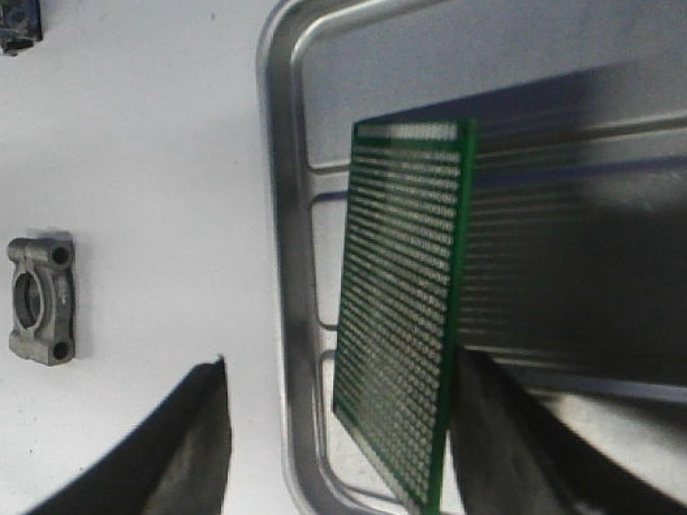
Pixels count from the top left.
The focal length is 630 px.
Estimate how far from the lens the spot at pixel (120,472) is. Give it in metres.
Maybe 0.080 m.
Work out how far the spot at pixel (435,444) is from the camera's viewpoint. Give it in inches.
Approximately 4.7 in.
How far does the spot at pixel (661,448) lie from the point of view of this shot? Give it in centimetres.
13.4 cm, roughly.
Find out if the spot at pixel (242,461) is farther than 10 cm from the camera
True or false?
True
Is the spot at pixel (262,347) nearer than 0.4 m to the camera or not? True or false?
True
